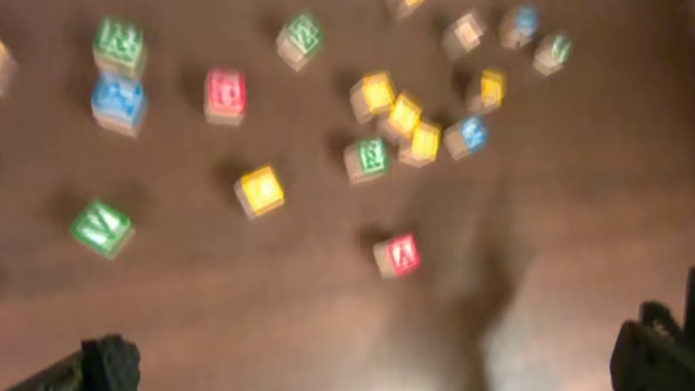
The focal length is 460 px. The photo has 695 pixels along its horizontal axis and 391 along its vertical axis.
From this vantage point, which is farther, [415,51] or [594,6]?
[594,6]

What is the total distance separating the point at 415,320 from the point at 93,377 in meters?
0.423

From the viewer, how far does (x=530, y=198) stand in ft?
1.922

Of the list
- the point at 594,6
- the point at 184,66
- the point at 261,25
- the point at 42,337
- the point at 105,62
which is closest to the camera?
the point at 42,337

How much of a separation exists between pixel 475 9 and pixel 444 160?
23.6cm

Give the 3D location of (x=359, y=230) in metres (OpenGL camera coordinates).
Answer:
(0.013, -0.036, -0.471)

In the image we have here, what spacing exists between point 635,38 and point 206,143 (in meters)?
0.760

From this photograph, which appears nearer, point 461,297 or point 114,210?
point 114,210

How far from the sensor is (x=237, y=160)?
436 millimetres

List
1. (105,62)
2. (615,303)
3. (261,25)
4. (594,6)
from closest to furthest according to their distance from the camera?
(105,62) → (261,25) → (615,303) → (594,6)

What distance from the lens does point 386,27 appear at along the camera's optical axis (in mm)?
545

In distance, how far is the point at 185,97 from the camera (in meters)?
0.428

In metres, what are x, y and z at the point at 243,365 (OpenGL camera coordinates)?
(-0.090, -0.147, -0.395)

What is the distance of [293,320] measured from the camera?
0.422m

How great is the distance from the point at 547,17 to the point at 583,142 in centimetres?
20.0

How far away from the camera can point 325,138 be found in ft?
1.575

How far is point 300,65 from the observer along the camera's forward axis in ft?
1.578

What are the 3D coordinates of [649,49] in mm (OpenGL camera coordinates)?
(539, 260, -790)

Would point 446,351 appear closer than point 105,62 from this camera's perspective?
No

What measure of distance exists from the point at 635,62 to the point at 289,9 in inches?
24.34

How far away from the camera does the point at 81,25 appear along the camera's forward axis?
40.4 cm

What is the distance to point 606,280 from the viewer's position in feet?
2.014

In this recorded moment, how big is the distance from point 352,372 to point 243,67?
0.317 meters
